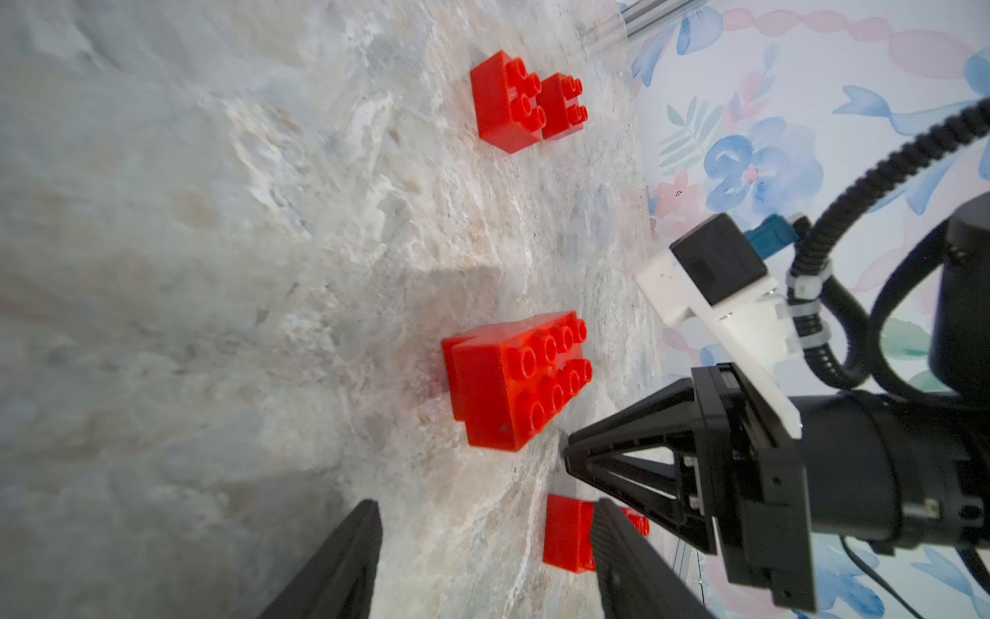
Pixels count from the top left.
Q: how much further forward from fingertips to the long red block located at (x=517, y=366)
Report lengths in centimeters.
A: 2 cm
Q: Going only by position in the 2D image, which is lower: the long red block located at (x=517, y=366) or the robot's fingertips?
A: the robot's fingertips
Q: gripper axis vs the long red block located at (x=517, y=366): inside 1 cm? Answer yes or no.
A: no
